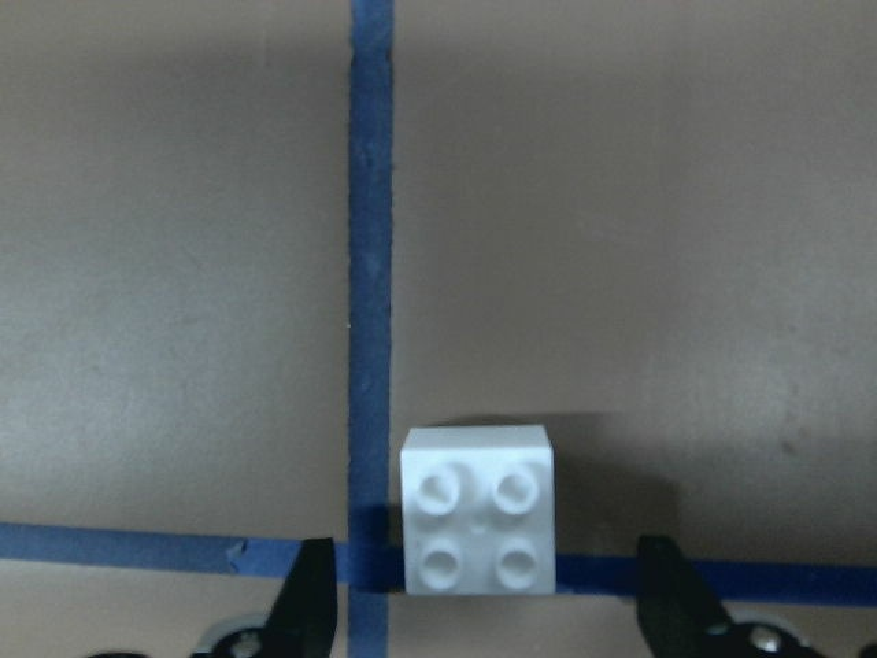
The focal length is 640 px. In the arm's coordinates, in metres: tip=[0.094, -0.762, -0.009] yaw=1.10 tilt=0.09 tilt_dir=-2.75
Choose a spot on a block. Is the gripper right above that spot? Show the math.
Block: pixel (476, 483)
Where the gripper would land: (491, 559)
Offset right in the picture ≈ -0.003 m
Offset up in the picture ≈ 0.025 m
Picture right, in the arm's axes = (cos(yaw), sin(yaw)) = (cos(1.10), sin(1.10)) = (0.454, 0.891)
Picture up, in the arm's axes = (-sin(yaw), cos(yaw)) = (-0.891, 0.454)
Move = offset right × picture right + offset up × picture up = -0.003 × (0.454, 0.891) + 0.025 × (-0.891, 0.454) = (-0.024, 0.009) m
New position = tip + move = (0.094, -0.762) + (-0.024, 0.009) = (0.070, -0.753) m
Distance to move = √((-0.024)² + 0.009²) = 0.026 m
Lined up (within 0.02 m)? 0.026 ≥ 0.02, so no
